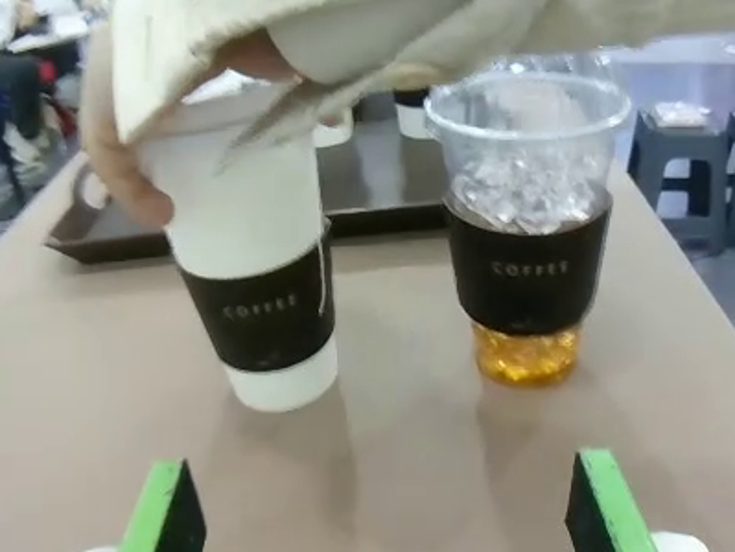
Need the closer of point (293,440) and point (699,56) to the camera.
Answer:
point (293,440)
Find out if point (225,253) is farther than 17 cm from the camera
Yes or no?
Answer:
Yes
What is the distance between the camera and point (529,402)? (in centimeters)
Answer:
33.0
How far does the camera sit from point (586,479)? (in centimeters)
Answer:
11.0
